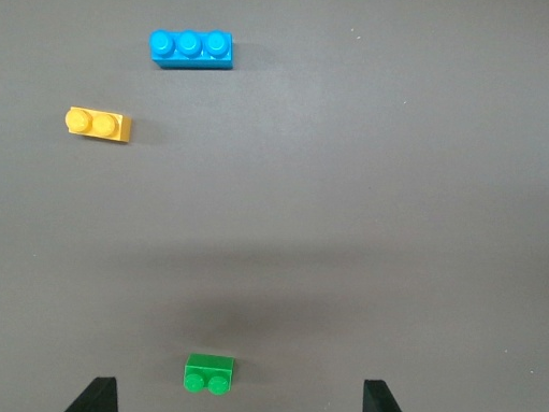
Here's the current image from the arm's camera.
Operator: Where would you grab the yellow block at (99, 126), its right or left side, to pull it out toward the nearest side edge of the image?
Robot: Left
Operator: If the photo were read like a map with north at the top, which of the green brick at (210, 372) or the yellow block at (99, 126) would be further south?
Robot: The green brick
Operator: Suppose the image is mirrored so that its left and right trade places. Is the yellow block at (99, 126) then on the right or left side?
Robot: Right
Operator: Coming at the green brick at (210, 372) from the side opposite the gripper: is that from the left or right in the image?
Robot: Left
